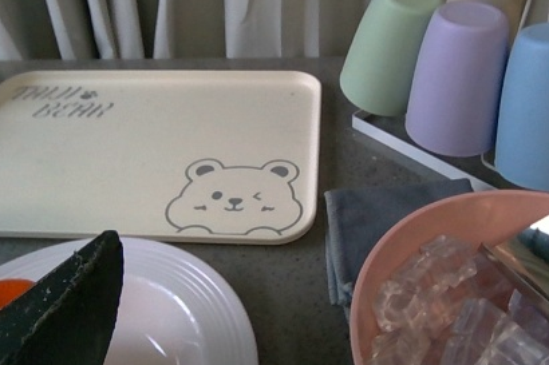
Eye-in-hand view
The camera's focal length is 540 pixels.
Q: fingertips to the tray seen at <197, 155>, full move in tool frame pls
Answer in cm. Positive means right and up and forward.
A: [-10.8, -21.1, 35.7]
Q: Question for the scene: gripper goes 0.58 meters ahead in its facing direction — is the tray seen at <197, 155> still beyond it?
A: no
